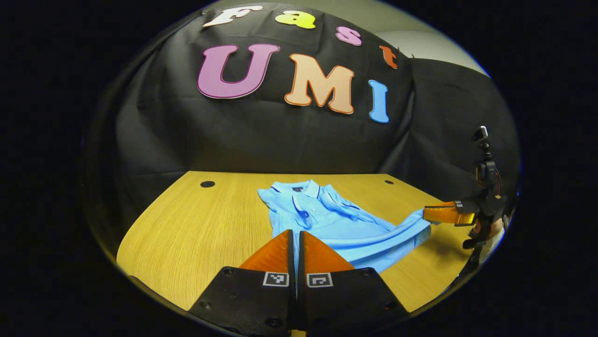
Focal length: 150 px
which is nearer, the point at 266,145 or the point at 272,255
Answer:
The point at 272,255
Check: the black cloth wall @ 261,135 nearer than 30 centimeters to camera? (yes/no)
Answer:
No
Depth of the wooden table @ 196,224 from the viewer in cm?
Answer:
Approximately 24.4 centimeters
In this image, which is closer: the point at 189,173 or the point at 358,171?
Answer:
The point at 189,173
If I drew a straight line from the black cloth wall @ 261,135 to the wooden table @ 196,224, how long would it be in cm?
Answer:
Approximately 42.9 centimeters
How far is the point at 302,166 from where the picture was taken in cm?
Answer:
Approximately 66.1 centimeters
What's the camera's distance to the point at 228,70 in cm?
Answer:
Approximately 40.0 centimeters
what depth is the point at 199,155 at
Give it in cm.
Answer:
Approximately 50.3 centimeters
